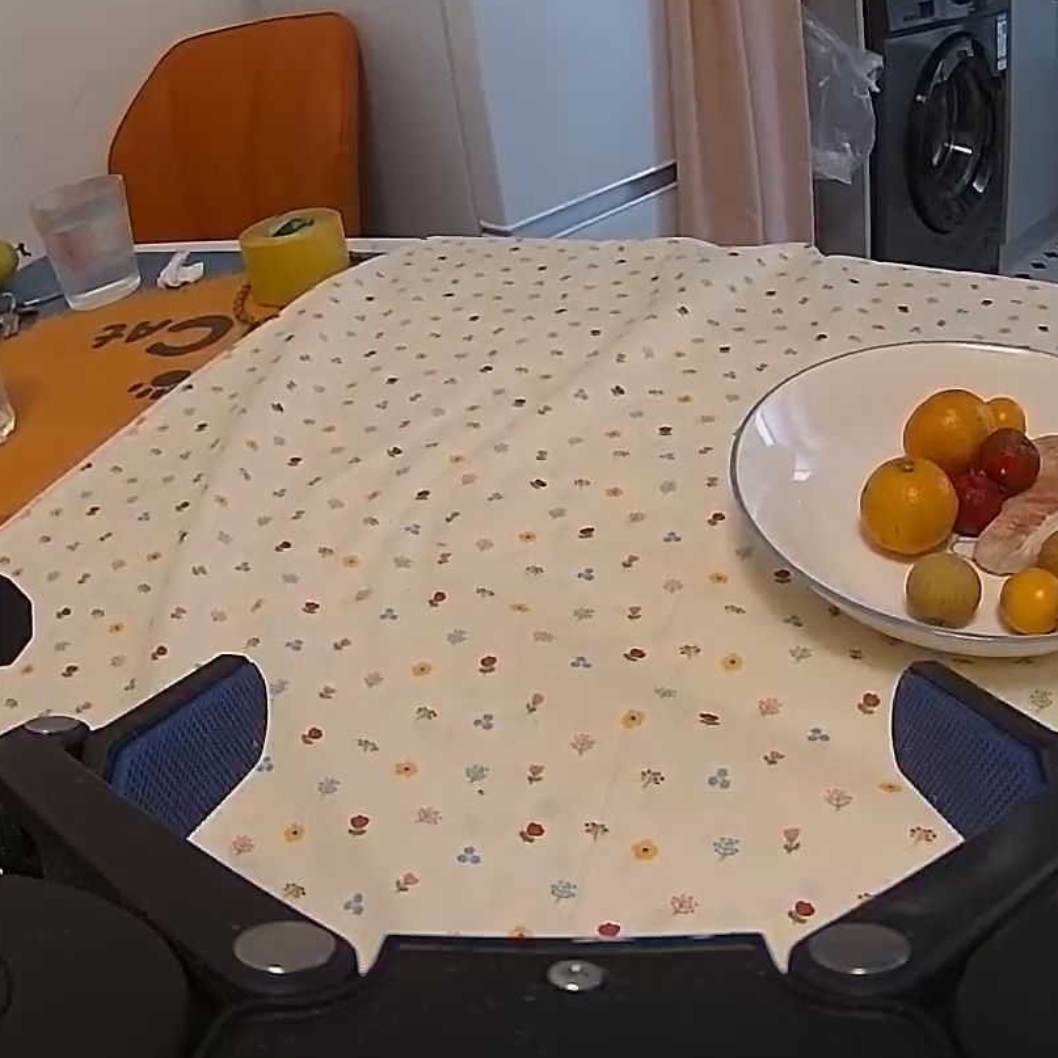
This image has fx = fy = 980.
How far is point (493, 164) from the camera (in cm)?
117.7
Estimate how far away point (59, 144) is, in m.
1.278
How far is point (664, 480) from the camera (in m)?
0.451
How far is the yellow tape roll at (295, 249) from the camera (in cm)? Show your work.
Actual span ≈ 7.8 cm
Edges: (246, 271), (343, 239)
Span in pixels = sqrt((343 - 246)^2 + (271 - 239)^2) = 102 px
Depth = focal length * actual span / span in pixels = 980 * 7.8 / 102 = 74.9 cm
